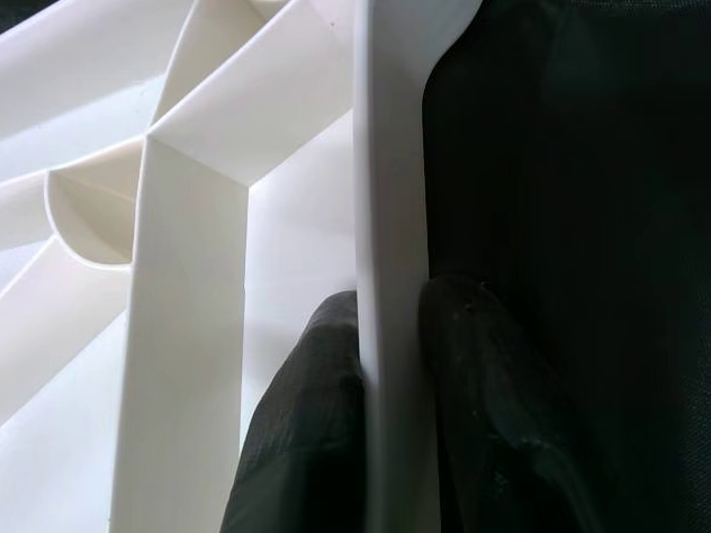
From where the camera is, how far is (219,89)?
11.2 cm

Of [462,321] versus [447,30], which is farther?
[447,30]

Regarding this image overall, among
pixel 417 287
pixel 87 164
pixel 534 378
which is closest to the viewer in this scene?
pixel 534 378

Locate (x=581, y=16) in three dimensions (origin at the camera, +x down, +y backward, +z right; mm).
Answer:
(-57, -102, 51)

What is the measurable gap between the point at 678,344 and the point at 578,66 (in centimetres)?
6.3

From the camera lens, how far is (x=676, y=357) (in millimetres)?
80

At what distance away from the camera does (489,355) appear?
0.07m

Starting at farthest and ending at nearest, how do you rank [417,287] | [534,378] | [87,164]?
[87,164] → [417,287] → [534,378]

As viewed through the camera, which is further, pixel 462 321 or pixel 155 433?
pixel 155 433

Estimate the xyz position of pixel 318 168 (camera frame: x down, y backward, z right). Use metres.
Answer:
(-0.029, -0.134, -0.011)

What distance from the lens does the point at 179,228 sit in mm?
125

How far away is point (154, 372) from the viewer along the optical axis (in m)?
0.10

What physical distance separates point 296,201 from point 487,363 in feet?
0.29

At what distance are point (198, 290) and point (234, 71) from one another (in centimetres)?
5.7

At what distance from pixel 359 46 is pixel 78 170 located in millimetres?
98

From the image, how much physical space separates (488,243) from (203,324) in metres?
0.08

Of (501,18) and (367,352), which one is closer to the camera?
(367,352)

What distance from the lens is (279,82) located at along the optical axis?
0.376 feet

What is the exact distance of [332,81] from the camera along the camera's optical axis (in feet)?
0.38

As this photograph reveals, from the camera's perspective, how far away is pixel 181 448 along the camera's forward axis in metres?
0.10

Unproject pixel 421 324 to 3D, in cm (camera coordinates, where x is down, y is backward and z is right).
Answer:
(1.0, -8.1, 1.2)

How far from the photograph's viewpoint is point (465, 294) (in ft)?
0.26

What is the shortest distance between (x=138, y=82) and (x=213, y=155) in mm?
75
